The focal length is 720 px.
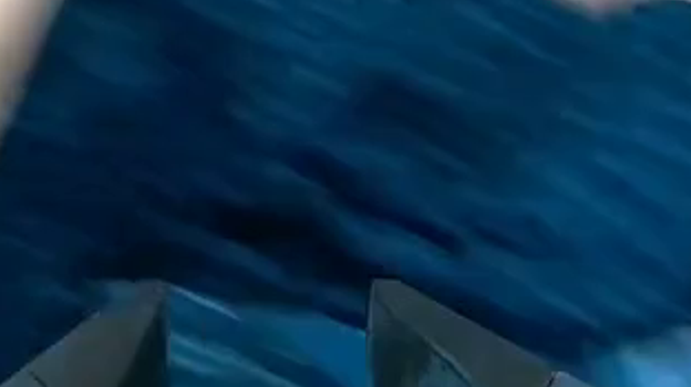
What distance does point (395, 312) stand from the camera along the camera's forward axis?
0.312ft

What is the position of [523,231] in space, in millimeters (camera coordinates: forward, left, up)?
(276, -63, -14)

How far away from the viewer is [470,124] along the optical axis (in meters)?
0.290

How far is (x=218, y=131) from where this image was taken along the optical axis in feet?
0.842

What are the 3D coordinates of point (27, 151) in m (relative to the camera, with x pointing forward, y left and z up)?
(0.254, 0.119, 0.016)

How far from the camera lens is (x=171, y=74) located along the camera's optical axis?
0.254m

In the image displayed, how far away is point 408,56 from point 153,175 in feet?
0.350

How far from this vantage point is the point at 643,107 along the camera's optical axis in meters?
0.296

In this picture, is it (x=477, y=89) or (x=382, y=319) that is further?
(x=477, y=89)

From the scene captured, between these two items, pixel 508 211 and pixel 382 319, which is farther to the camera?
pixel 508 211

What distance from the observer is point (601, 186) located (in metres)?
0.279

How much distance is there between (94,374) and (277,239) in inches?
7.42

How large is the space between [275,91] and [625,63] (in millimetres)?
144

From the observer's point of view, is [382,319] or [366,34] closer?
[382,319]

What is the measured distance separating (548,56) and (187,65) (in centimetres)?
14.9

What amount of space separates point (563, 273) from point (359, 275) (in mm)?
70

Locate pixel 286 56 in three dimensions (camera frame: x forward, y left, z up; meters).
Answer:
(0.263, 0.022, 0.050)

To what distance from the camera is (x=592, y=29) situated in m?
0.323

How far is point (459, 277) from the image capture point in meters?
0.266

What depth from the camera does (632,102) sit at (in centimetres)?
29.7

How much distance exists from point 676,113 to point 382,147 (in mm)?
112
